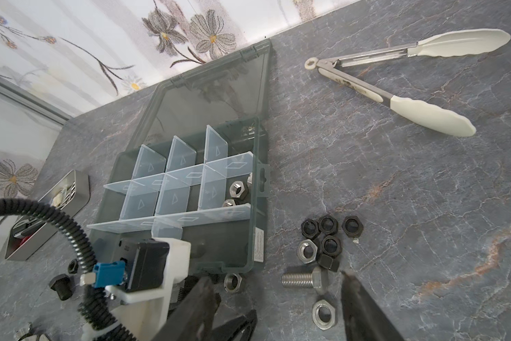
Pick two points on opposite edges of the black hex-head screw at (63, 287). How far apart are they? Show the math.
Real span ≈ 4.4 cm
Edges: (54, 277), (71, 296)
Span in the image = sqrt((71 - 54)^2 + (296 - 277)^2) = 25 px
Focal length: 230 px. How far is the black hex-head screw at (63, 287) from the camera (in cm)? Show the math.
Depth = focal length * real span / span in the image = 230 * 4.4 / 25 = 40.5 cm
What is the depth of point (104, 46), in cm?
55.2
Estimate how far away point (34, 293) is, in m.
0.44
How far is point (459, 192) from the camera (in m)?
0.24
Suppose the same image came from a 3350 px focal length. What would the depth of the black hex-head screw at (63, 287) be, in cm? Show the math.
Depth = focal length * real span / span in the image = 3350 * 4.4 / 25 = 589.6 cm
